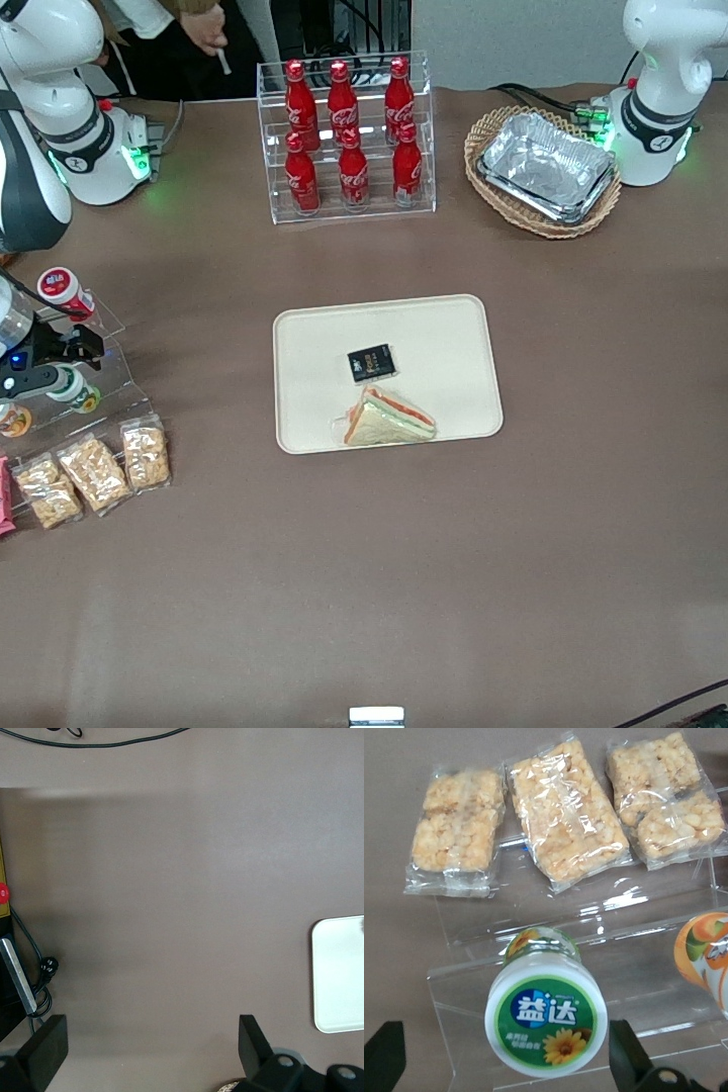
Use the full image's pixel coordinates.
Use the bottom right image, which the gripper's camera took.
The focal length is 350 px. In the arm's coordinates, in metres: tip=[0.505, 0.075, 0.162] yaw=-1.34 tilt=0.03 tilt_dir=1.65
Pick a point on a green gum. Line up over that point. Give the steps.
Green gum: pixel (544, 1011)
Going straight down, the gripper lands at: (510, 1024)
Error right in the image ≈ 0.016 m
Error up in the image ≈ 0.007 m
Image right, in the arm's axes = (cos(yaw), sin(yaw)) = (cos(-1.34), sin(-1.34)) = (0.229, -0.973)
Image up, in the arm's axes = (-sin(yaw), cos(yaw)) = (0.973, 0.229)
Move = error right × image right + error up × image up = 0.016 × (0.229, -0.973) + 0.007 × (0.973, 0.229) = (0.010, -0.014) m
Target = tip + move = (0.505, 0.075) + (0.010, -0.014) = (0.515, 0.061) m
Length of the move = √(0.010² + (-0.014)²) = 0.017 m
Lined up already (within 0.02 m)? 0.017 < 0.02, so yes
